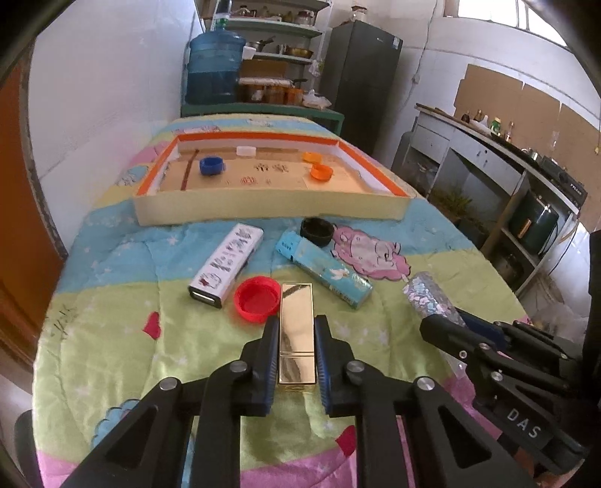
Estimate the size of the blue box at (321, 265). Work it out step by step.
Actual size ≈ 8.3 cm
Endpoints: (280, 236), (366, 298)
Apparent size = √((366 - 280)² + (298 - 236)²) = 106 px
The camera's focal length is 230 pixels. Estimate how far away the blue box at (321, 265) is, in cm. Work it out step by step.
Depth = focal length × actual size / apparent size = 230 × 8.3 / 106 = 18.0 cm
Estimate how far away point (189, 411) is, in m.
0.06
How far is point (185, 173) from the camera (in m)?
0.25
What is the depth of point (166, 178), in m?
0.24
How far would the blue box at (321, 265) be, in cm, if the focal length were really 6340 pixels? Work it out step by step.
Depth = focal length × actual size / apparent size = 6340 × 8.3 / 106 = 496.4 cm
